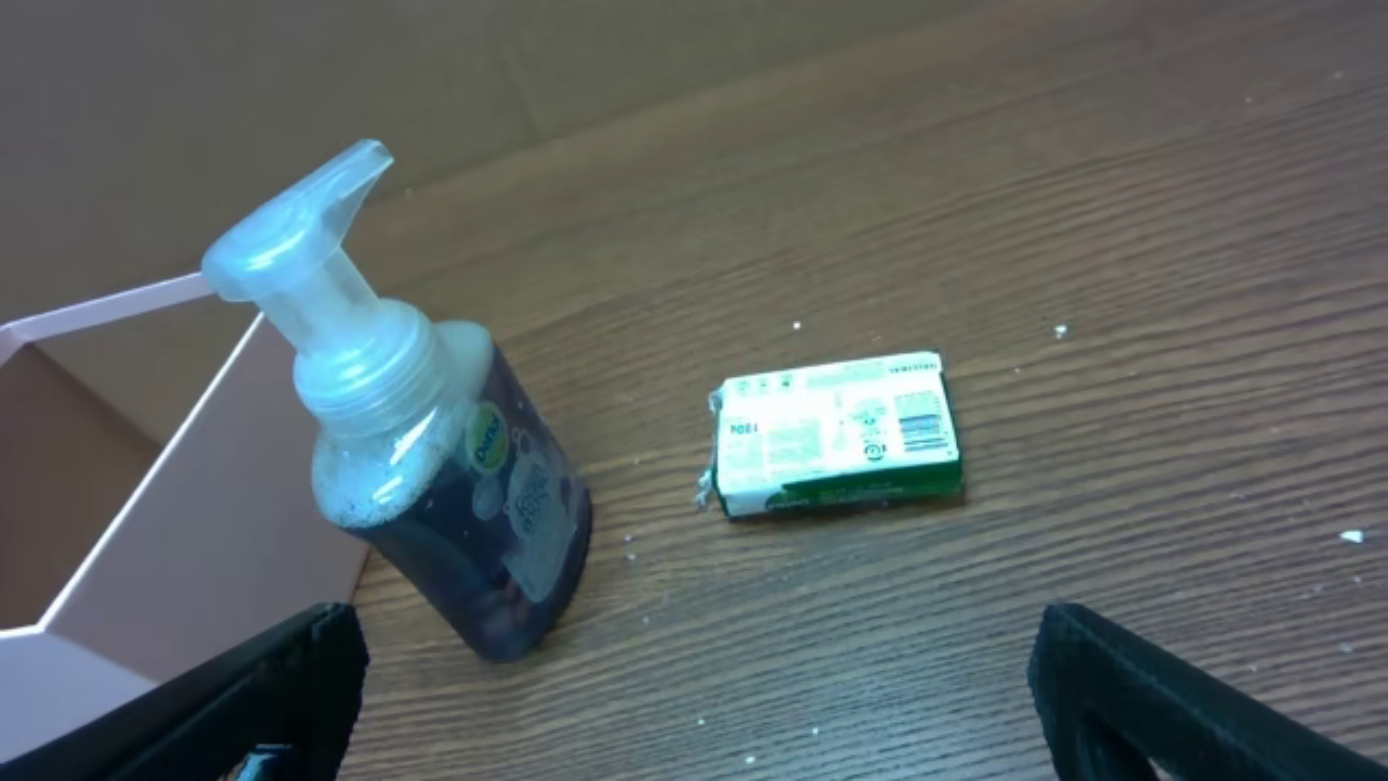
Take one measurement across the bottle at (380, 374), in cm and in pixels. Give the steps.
Physical size ≈ 16.7 cm
Endpoints: (276, 199), (538, 641)
Size in pixels = sqrt((538 - 276)^2 + (641 - 199)^2) = 514 px
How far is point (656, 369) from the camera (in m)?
0.349
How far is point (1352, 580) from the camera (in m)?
0.200
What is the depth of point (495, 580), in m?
0.233
